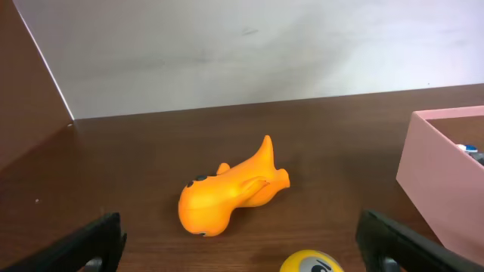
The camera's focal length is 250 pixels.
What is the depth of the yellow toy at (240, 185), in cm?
29.4
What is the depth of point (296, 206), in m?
0.319
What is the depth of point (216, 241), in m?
0.288
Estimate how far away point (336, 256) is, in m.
0.254
